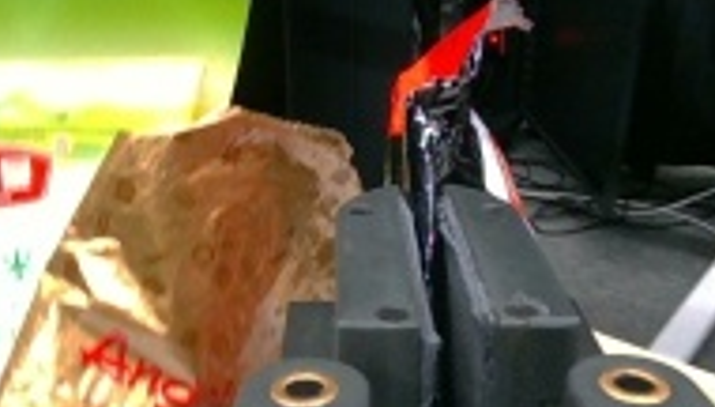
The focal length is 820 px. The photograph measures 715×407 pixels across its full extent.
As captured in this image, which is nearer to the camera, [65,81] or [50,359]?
[50,359]

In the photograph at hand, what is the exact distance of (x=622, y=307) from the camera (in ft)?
5.062

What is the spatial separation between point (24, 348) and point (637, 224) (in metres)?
1.765

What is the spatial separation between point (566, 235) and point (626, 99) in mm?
350

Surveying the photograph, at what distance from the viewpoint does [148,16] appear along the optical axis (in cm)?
24.9

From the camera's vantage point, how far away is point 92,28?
245mm

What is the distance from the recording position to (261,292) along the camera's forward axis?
0.220m

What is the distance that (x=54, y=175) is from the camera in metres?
0.249

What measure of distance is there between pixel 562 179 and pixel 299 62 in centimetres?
73.7

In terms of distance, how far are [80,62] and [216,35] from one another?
0.138 ft

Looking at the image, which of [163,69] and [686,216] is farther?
[686,216]

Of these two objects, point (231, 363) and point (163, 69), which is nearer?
point (231, 363)

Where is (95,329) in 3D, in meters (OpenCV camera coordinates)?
(-0.065, 0.031, 0.202)

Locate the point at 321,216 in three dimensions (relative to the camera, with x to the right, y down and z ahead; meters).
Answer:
(-0.010, 0.004, 0.229)

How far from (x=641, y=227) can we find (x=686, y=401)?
1.841 m

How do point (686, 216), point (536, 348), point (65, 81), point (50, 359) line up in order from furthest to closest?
point (686, 216), point (65, 81), point (50, 359), point (536, 348)

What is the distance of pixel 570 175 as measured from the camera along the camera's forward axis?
188.0 cm

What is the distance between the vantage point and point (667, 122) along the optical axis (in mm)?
1937

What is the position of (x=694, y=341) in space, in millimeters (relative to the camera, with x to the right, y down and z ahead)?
(581, 237, 1414)

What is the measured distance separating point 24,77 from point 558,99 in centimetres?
172.5

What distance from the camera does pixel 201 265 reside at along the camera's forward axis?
0.207 meters

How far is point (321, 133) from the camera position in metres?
0.226

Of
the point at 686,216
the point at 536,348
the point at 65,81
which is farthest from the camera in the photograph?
the point at 686,216
